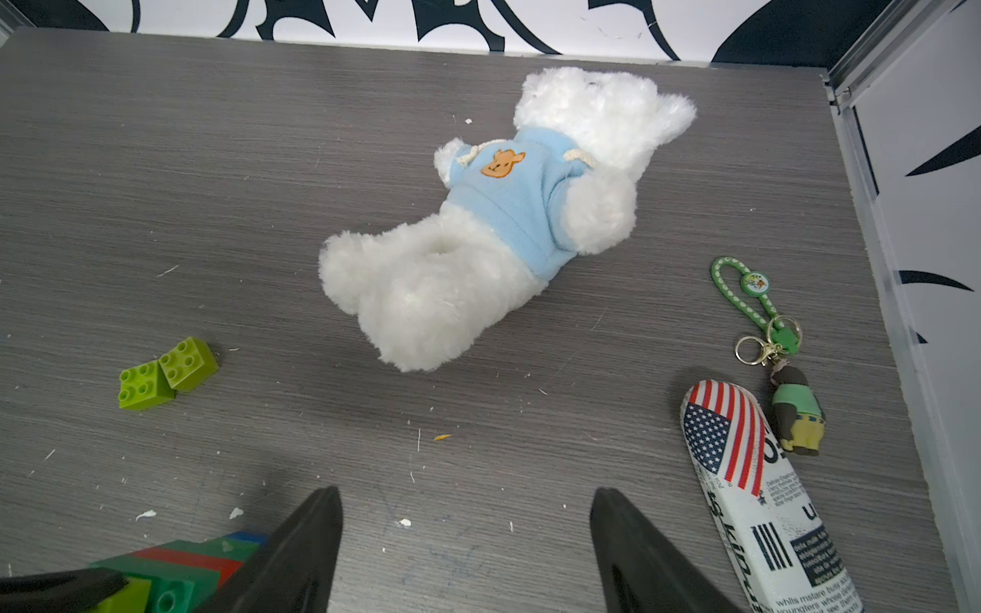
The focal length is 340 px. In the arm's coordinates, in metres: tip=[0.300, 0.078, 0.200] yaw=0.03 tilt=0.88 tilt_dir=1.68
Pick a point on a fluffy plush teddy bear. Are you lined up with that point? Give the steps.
Fluffy plush teddy bear: pixel (440, 287)
Spot straight below the gripper: (497, 482)
Error right in the image ~ -0.024 m
Error up in the image ~ 0.092 m
Image right, in the arm's axes = (cos(yaw), sin(yaw)) = (cos(0.03), sin(0.03)) = (1.000, 0.030)
Image up, in the arm's axes = (-sin(yaw), cos(yaw)) = (-0.030, 1.000)
Move = error right * image right + error up * image up = -0.024 * (1.000, 0.030) + 0.092 * (-0.030, 1.000) = (-0.027, 0.091) m
Goal = tip + move = (0.300, 0.078) + (-0.027, 0.091) = (0.273, 0.169) m
Distance to move = sqrt((-0.027)**2 + 0.091**2) = 0.095 m
Lined up (within 0.02 m)? 0.095 >= 0.02, so no
